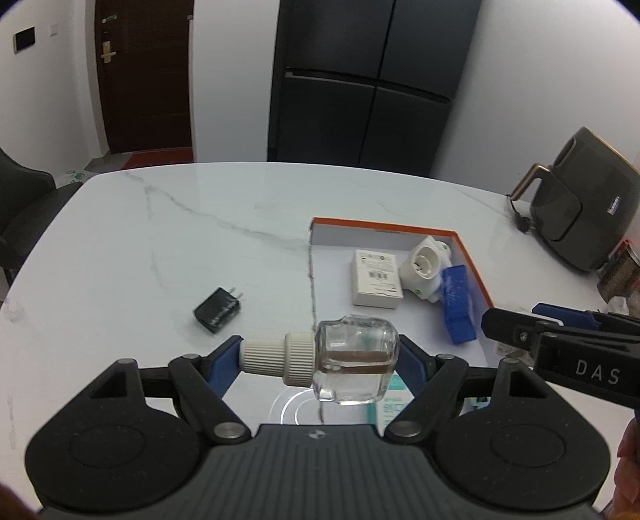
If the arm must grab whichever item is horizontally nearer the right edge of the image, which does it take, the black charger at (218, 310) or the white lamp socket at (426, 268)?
The white lamp socket
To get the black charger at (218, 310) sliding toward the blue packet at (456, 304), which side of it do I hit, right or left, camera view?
Left
